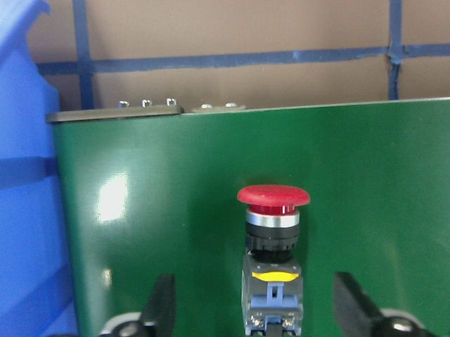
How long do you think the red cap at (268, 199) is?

1.6 inches

